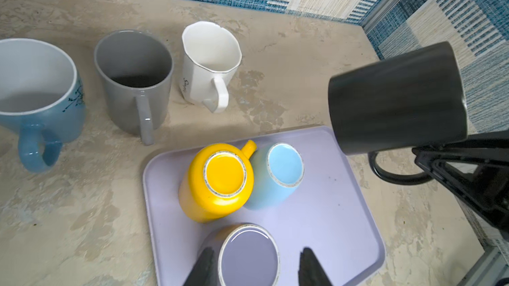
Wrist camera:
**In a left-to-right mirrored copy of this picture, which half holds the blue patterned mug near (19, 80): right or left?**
right

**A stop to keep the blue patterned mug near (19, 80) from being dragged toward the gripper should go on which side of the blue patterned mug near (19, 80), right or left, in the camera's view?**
right

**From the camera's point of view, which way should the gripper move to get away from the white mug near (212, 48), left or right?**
right

